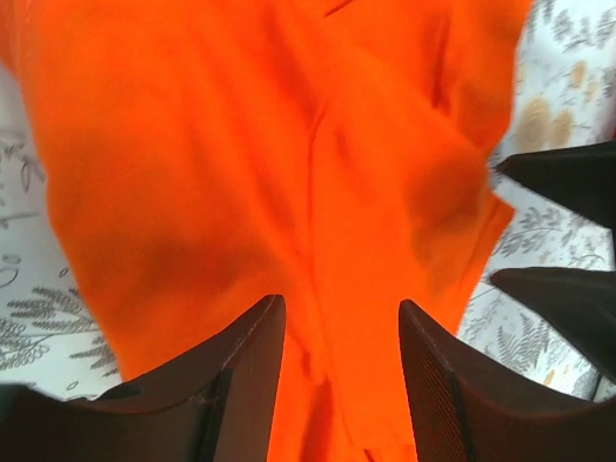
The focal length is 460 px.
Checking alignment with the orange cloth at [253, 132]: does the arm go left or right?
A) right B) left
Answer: B
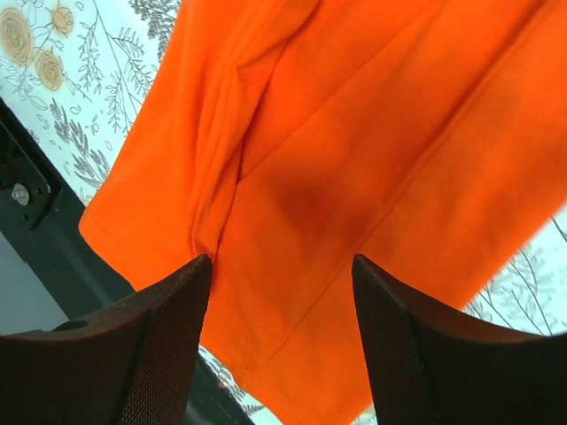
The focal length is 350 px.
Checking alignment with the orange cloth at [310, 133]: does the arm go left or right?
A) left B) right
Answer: B
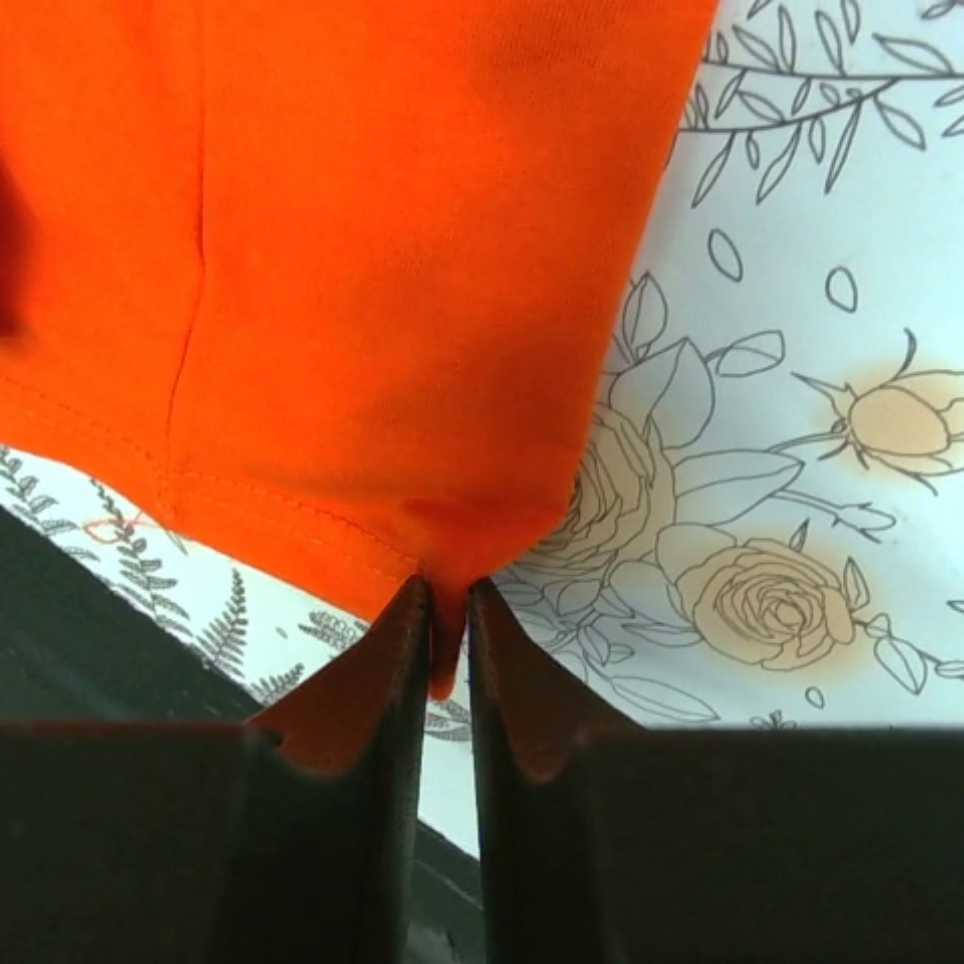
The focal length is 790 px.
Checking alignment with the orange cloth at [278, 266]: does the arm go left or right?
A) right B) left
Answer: B
